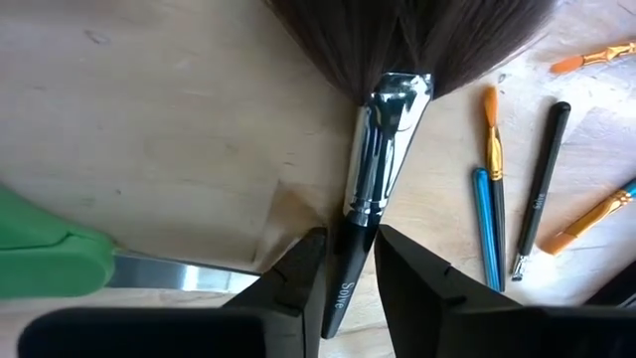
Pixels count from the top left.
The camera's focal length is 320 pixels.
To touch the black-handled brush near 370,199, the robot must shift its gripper 0.4 cm to the right, 1.9 cm up and 1.1 cm back.
